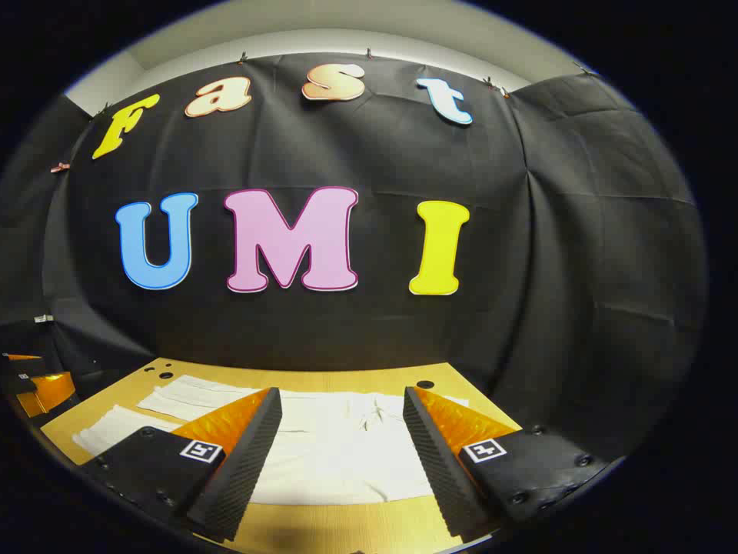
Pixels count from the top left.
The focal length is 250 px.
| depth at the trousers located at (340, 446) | 14.8 inches |
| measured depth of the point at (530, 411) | 26.7 inches |
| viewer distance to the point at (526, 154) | 28.0 inches |
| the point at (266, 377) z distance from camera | 26.1 inches |
